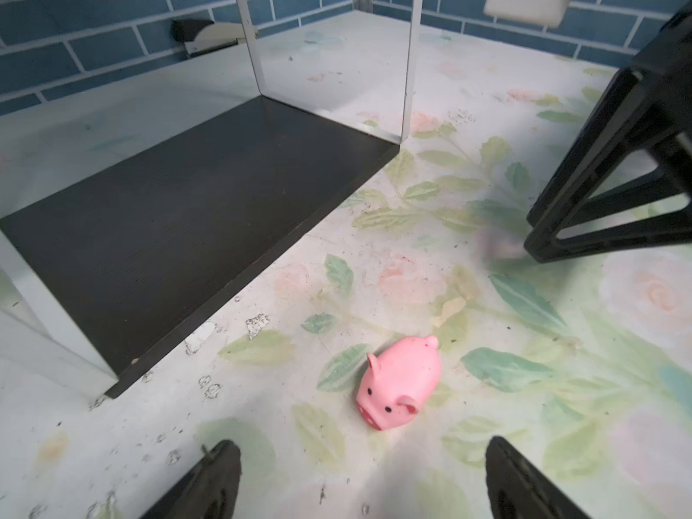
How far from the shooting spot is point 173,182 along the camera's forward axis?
25.6 centimetres

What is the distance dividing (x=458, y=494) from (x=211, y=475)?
106 millimetres

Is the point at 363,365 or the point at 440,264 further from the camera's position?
the point at 440,264

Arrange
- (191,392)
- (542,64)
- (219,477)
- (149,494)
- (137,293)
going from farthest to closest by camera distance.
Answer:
(542,64) → (137,293) → (191,392) → (149,494) → (219,477)

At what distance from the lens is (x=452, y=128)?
1.038ft

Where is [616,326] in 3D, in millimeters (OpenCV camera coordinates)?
(166, 38, 167)

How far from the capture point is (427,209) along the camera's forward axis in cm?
23.8

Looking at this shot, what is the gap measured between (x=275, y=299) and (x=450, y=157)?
20.9 centimetres

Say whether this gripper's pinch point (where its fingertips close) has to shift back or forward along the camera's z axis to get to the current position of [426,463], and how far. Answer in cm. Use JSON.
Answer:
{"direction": "forward", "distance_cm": 3.6}

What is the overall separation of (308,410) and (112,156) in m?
0.308

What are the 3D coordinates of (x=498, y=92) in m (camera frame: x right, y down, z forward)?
(0.194, -0.197, 0.371)

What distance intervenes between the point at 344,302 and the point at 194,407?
96 millimetres

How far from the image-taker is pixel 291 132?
0.994 feet

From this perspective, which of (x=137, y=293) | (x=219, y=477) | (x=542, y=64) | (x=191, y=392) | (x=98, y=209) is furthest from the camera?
(x=542, y=64)

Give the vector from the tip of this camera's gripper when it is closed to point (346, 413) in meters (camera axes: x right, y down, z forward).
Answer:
(-0.005, 0.017, 0.052)

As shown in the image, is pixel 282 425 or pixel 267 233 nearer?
pixel 282 425

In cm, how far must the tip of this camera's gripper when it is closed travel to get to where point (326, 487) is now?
5.3

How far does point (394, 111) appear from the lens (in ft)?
1.123

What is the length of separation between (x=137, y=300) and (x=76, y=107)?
0.333m

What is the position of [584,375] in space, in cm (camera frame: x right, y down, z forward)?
(13.1, 6.0, 14.9)

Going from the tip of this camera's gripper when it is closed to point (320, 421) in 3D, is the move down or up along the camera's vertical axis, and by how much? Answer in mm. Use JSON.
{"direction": "down", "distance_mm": 20}

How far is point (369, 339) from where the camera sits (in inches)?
6.65

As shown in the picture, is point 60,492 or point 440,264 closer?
point 60,492

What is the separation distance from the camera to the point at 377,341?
0.550 feet

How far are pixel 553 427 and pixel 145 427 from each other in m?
0.203

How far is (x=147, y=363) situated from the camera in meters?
0.162

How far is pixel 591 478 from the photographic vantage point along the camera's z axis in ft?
0.394
